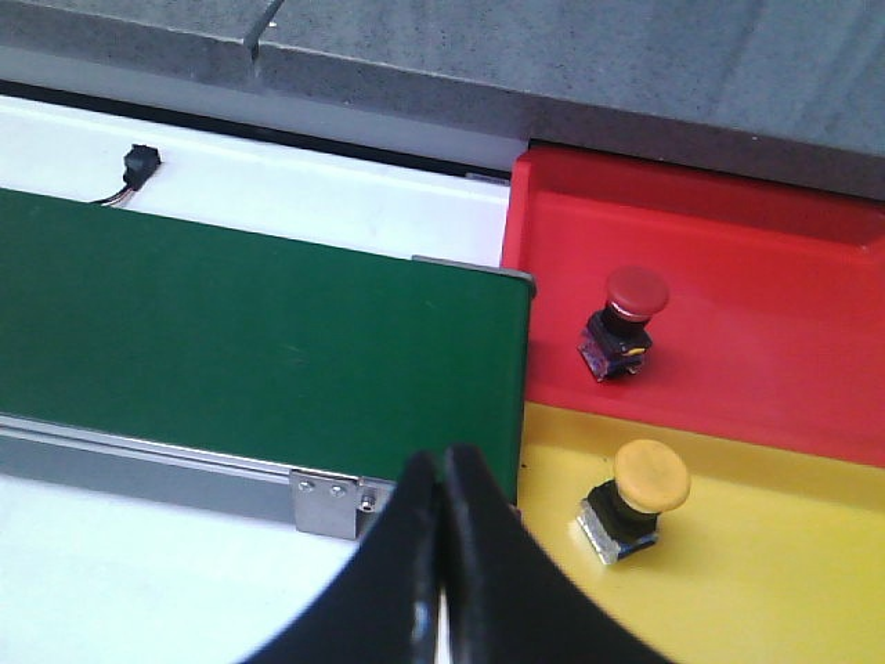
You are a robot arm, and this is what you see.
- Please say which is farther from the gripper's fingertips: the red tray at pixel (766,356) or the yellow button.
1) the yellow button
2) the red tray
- 2) the red tray
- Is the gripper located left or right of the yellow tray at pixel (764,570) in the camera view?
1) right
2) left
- 2) left
